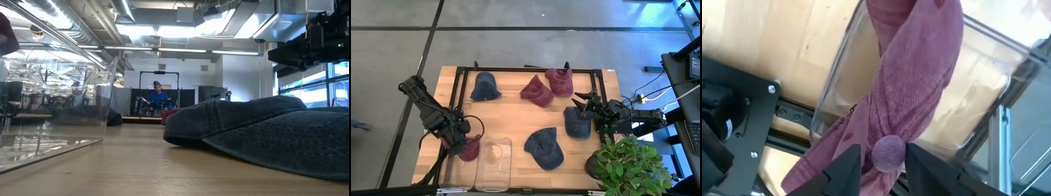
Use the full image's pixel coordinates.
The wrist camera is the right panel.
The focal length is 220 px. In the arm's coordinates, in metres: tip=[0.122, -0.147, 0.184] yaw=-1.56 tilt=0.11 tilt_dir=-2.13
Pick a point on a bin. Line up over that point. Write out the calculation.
Bin: at (988, 79)
Where the gripper would land: (876, 152)
Error right in the image ≈ 0.200 m
Error up in the image ≈ -0.017 m (as if seen from straight overhead; perspective puts the point's pixel above the landing spot)
Image right, in the arm's axes = (cos(yaw), sin(yaw)) = (cos(-1.56), sin(-1.56)) = (0.011, -1.000)
Image up, in the arm's axes = (-sin(yaw), cos(yaw)) = (1.000, 0.011)
Move = error right × image right + error up × image up = 0.200 × (0.011, -1.000) + (-0.017) × (1.000, 0.011) = (-0.015, -0.200) m
Target = tip + move = (0.122, -0.147) + (-0.015, -0.200) = (0.107, -0.347) m
Length of the move = √((-0.015)² + (-0.200)²) = 0.201 m
Lined up before moving (within 0.02 m)? 0.201 ≥ 0.02, so no
